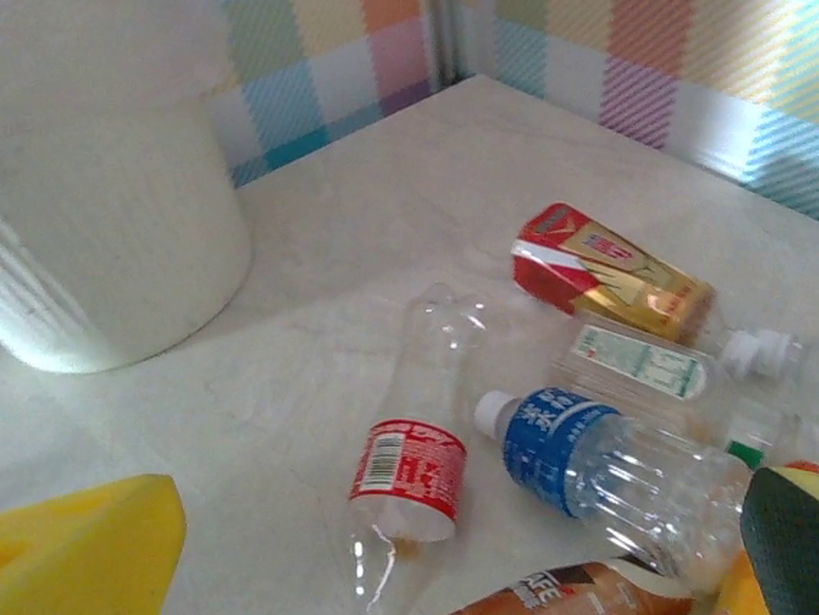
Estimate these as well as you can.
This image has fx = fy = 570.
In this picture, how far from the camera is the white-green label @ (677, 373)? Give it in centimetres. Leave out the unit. 33.3
